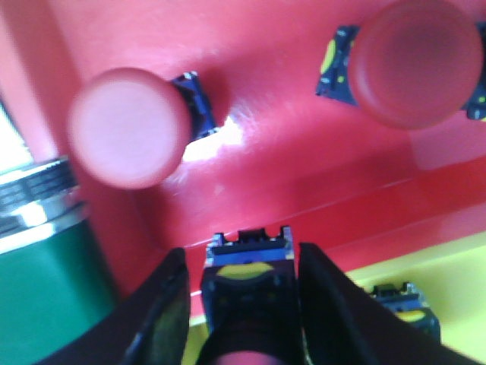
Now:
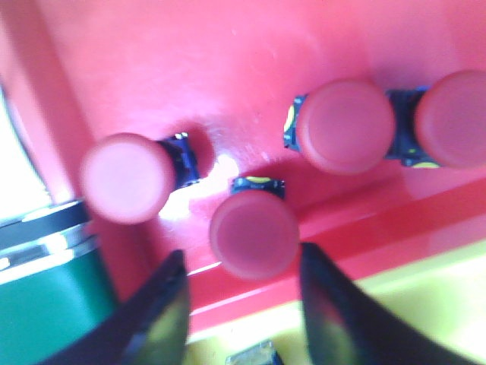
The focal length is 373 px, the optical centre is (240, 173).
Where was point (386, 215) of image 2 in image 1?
[432, 179]
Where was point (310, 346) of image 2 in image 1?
on the gripper
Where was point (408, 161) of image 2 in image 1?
[476, 113]
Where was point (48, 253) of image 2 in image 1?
[26, 226]
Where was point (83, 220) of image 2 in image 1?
[68, 184]
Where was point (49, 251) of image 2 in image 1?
[26, 223]
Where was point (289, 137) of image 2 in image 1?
[328, 80]
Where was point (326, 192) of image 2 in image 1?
[361, 151]
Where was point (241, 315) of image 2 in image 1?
hidden
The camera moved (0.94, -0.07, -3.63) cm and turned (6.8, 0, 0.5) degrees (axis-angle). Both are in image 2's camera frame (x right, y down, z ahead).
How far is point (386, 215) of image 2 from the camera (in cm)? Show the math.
In image 1: (432, 179)
Lens distortion: small
Corrected for the turn = (432, 179) rotated by (-6.8, 0, -0.5) degrees = (434, 222)
Shift in x = 434 - 386 = 48 px
Pixels from centre = 434 - 240 = 194 px
Depth = (focal length × move right - pixels from centre × move ahead) / shift = (373 × 0.94 - 194 × (-3.63)) / 48 = (350.62 - (-704.22)) / 48 = 1054.84 / 48 = 22.0 cm
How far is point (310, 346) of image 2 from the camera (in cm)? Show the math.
In image 1: it moves with the camera, so can't triangulate
Depth by eye ≈ 9.8 cm
